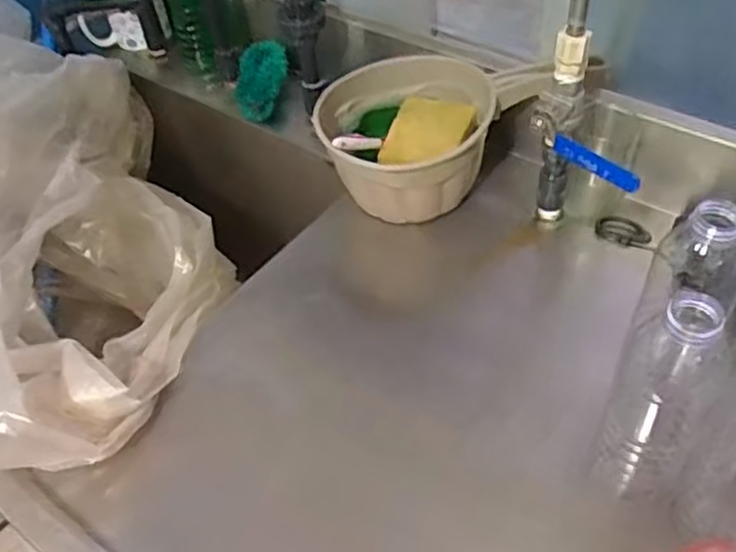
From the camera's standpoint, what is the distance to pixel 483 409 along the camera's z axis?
62.0cm

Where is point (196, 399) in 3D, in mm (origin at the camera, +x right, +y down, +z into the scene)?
(-155, 111, 656)

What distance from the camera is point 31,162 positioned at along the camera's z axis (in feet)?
2.594

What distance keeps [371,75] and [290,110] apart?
181mm

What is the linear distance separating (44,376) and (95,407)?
53 millimetres

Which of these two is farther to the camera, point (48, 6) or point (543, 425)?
point (48, 6)

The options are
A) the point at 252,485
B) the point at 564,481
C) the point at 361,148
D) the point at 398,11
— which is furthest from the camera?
the point at 398,11

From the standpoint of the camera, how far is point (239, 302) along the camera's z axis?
683 mm

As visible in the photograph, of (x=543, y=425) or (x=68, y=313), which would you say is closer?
(x=543, y=425)

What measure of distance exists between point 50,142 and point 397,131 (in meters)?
0.392

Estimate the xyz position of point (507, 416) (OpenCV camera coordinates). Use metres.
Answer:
(0.118, 0.119, 0.614)

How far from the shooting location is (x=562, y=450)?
58.7 centimetres

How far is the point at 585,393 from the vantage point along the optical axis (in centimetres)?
61.2

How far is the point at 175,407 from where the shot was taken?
654 millimetres

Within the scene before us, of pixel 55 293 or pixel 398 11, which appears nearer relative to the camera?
pixel 398 11

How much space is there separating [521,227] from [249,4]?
19.42 inches

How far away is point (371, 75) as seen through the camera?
2.633 feet

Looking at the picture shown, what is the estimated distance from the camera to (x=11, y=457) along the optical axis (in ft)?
1.805

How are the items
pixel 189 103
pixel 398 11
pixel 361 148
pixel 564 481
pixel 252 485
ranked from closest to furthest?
pixel 564 481
pixel 252 485
pixel 361 148
pixel 398 11
pixel 189 103

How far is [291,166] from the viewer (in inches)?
46.18

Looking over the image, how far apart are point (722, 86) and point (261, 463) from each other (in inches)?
22.89

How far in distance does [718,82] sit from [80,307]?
914 millimetres

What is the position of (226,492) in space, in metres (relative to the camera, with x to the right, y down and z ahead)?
(-0.123, 0.188, 0.632)
